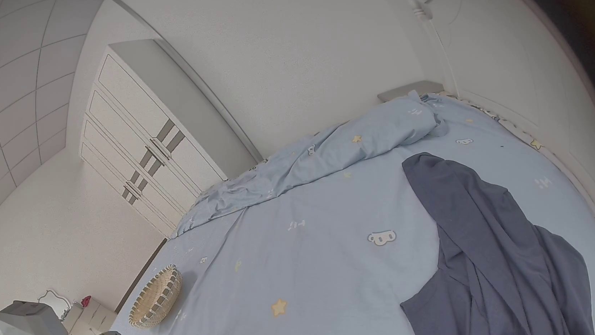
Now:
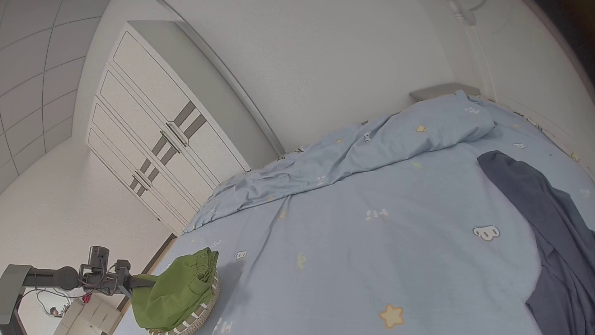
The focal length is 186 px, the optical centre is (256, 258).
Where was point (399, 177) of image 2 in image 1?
[327, 188]
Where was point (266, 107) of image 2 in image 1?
[242, 117]
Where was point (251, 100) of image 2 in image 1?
[228, 112]
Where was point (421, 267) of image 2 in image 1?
[311, 270]
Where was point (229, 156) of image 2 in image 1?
[208, 167]
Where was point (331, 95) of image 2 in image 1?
[301, 103]
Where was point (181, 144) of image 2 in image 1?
[165, 157]
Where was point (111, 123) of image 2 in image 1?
[101, 138]
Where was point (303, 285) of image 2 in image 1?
[233, 284]
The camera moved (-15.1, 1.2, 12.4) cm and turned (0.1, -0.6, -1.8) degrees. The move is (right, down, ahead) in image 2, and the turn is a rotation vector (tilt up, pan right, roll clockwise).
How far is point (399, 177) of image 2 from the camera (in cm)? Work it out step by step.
In image 1: (327, 188)
Lens distortion: too large to triangulate
Depth ≈ 38.9 cm
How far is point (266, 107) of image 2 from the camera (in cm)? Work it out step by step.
In image 1: (242, 117)
Lens distortion: too large to triangulate
Depth ≈ 128.2 cm
